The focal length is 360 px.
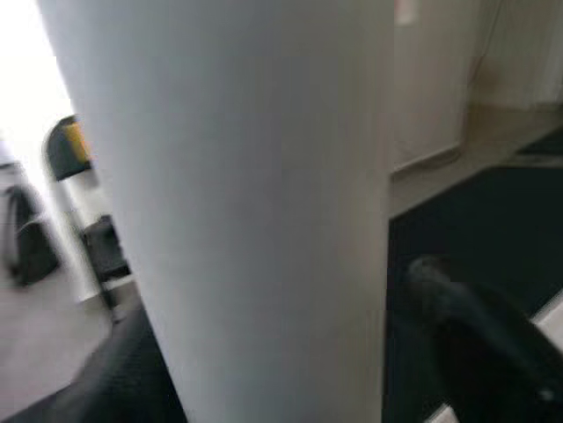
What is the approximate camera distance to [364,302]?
60 millimetres

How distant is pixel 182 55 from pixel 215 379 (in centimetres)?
4.8

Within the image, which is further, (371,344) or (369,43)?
(371,344)

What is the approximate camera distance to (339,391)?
0.063 meters

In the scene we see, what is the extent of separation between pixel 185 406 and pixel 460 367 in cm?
5.2

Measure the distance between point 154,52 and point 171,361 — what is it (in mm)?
48

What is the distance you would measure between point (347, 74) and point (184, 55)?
2.0cm

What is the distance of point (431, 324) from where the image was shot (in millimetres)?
74

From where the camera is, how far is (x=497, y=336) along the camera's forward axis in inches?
2.53

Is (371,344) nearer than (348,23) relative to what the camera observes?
No

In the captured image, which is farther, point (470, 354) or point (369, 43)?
point (470, 354)

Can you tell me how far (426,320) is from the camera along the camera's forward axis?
76 millimetres

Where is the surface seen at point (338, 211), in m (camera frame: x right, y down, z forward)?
(0.008, 0.000, 0.052)

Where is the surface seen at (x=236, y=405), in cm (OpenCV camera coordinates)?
(-0.8, 3.3, 5.9)

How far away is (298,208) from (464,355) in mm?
46

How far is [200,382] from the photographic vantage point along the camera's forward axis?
58 mm

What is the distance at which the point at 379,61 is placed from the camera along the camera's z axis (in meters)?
0.047

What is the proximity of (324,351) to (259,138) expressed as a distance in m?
0.036

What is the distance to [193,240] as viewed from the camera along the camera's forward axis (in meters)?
0.051

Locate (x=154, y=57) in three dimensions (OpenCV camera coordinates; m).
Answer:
(-0.015, -0.018, 0.042)

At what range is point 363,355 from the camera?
64mm
